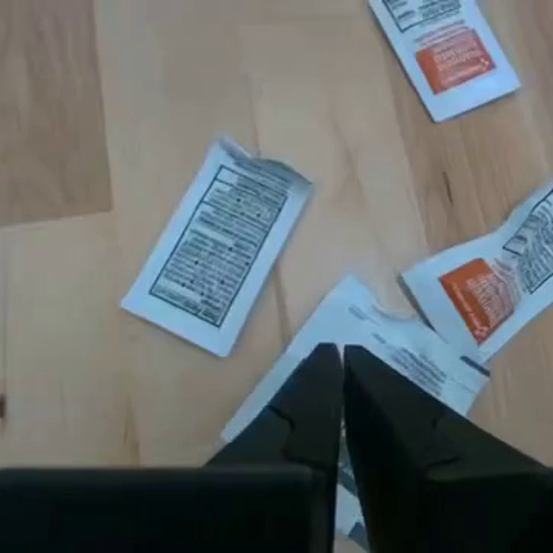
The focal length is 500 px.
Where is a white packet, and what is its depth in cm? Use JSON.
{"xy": [392, 346], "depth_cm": 13.7}
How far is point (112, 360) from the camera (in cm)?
13.2
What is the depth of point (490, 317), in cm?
13.9
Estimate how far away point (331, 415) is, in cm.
7.2
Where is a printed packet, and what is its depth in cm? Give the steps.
Position in the image: (220, 245)
Opposite edges: (173, 332), (263, 159)
Span in pixels = √((263 − 173)² + (332 − 159)²) = 195 px
Actual span ≈ 5.6 cm
Distance = focal length × actual span ÷ span in pixels = 500 × 5.6 ÷ 195 = 14.4 cm
